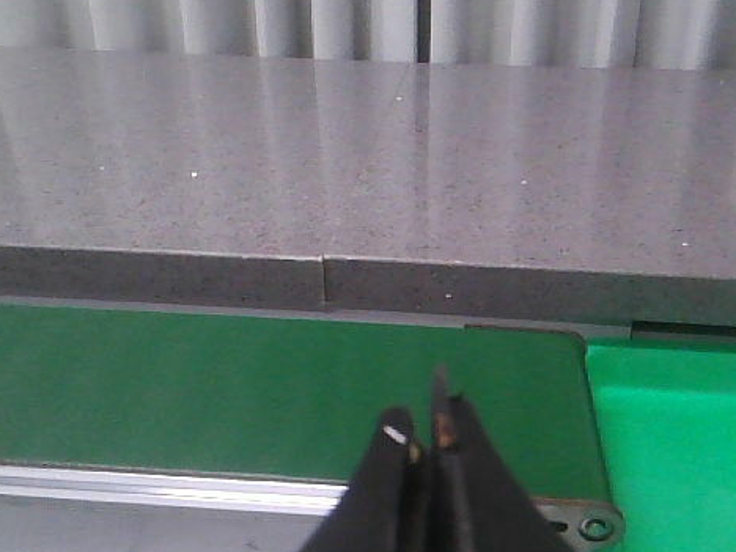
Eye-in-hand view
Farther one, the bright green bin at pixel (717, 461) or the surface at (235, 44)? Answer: The surface at (235, 44), I'd say.
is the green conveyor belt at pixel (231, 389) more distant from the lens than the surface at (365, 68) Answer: No
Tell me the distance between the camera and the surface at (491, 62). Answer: 111.6 cm from the camera.
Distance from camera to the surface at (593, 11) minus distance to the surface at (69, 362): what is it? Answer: It's 57.6 cm farther away.
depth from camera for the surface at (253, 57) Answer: I'd say 113.3 cm.
